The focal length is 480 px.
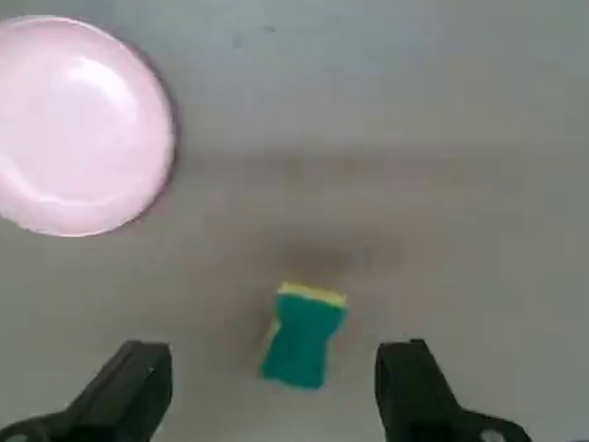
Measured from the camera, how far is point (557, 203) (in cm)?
47.4

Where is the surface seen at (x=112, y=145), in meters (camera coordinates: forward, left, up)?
(0.460, 0.173, 0.073)

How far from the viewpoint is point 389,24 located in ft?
1.408

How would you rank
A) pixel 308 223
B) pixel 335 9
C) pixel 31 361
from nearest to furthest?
pixel 335 9 < pixel 308 223 < pixel 31 361

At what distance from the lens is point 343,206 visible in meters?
0.480

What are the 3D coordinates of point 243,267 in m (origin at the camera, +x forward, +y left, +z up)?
(0.500, 0.052, -0.047)

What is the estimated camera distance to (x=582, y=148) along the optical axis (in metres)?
0.458

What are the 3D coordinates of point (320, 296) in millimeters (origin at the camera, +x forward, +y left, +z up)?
(489, -27, -76)

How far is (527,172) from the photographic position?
46.6cm

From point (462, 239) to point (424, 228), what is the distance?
0.042 metres

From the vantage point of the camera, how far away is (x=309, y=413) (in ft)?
1.795

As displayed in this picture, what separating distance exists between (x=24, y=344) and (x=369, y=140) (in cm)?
42.4

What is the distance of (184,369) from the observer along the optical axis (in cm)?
53.3

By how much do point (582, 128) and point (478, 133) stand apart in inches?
3.97

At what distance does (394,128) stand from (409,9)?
10.9 centimetres

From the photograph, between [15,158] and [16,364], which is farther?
[16,364]

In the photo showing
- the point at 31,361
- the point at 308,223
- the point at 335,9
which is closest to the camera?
the point at 335,9

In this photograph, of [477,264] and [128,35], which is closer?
[128,35]

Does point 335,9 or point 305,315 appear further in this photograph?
point 305,315

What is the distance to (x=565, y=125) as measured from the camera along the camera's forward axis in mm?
452

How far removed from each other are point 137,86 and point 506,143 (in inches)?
13.94

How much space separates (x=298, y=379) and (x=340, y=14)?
0.363 meters

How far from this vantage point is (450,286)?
502 mm
